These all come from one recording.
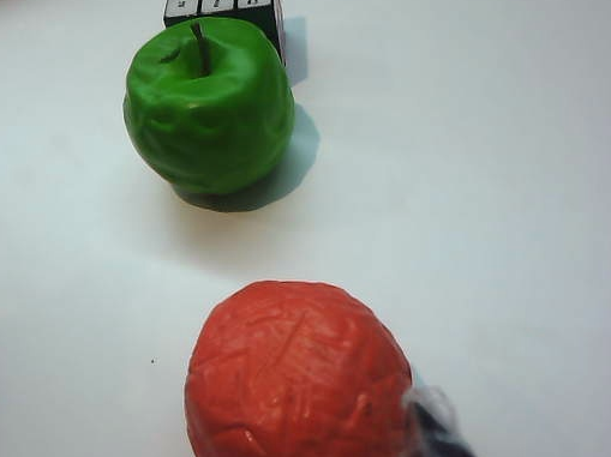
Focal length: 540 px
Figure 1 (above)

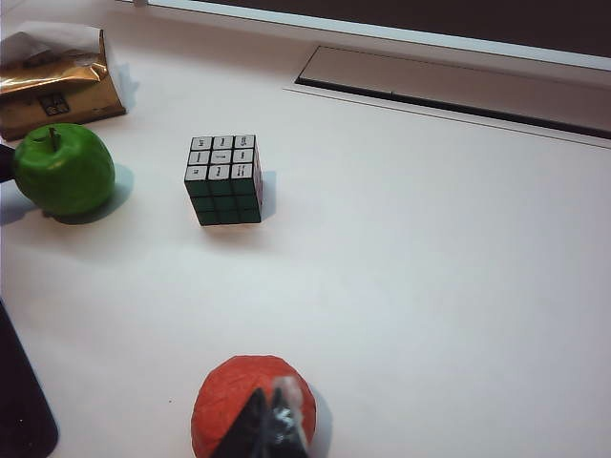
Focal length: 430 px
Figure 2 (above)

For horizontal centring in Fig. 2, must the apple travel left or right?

right

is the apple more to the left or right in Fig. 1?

left

